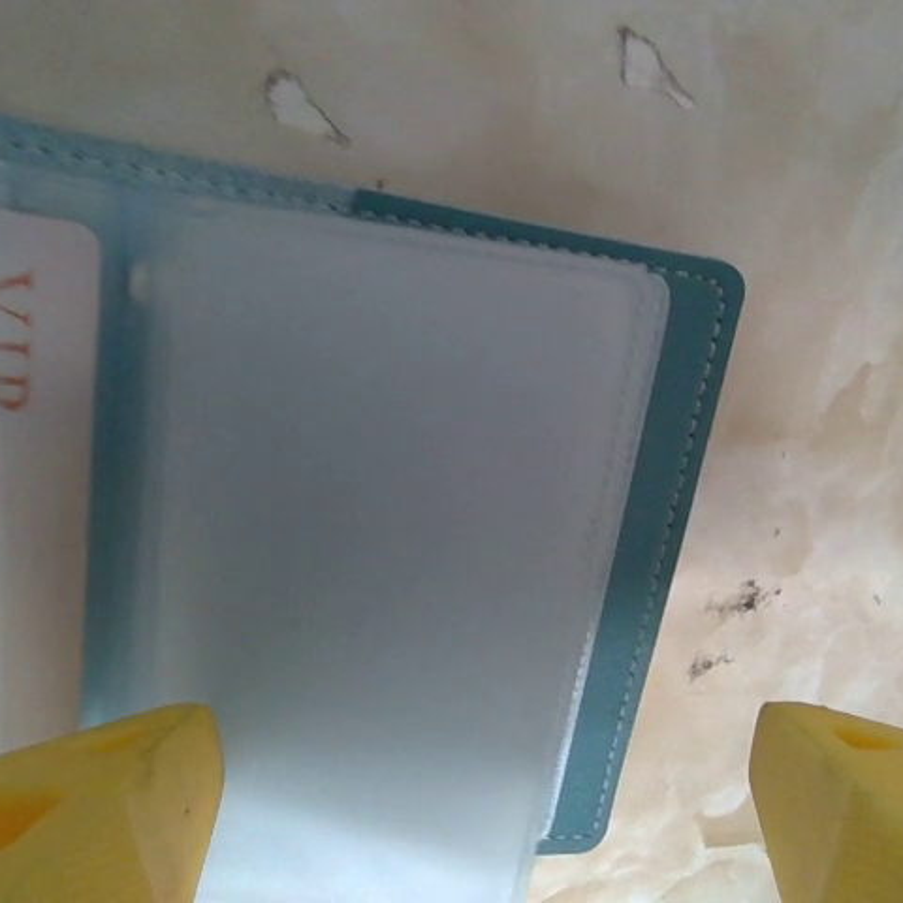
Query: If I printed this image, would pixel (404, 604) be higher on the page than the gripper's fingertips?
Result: Yes.
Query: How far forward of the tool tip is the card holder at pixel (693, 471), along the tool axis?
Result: 51 mm.
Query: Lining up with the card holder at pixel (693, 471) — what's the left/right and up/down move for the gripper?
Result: Right: 38 mm, up: 12 mm.
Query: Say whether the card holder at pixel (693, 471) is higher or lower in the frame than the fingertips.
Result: Higher.
